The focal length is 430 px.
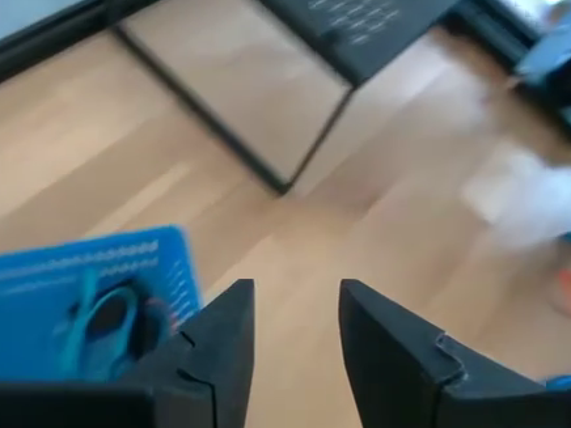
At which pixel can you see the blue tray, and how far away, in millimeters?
(50, 314), 277 millimeters

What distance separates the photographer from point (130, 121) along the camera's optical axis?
0.353 meters

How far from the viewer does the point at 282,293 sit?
333 millimetres

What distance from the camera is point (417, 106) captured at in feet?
1.488

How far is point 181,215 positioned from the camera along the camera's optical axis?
334 millimetres

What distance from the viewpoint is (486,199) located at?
43.0 centimetres

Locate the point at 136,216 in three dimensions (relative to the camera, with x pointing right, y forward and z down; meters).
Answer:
(-0.116, 0.323, 0.002)

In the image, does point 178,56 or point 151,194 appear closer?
point 151,194

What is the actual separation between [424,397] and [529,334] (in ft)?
1.255

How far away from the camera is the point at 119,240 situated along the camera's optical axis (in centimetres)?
25.7

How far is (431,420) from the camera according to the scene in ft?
0.200

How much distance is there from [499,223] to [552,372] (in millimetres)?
138

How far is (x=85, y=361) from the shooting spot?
0.878 ft

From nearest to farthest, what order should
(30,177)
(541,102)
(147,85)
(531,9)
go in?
(30,177)
(147,85)
(541,102)
(531,9)

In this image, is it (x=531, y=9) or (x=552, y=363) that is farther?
(x=531, y=9)

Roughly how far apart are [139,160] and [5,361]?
6.85 inches

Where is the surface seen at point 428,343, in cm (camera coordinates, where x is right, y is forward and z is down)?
(2.3, 7.1, 2.1)

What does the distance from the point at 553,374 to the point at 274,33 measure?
16.08 inches
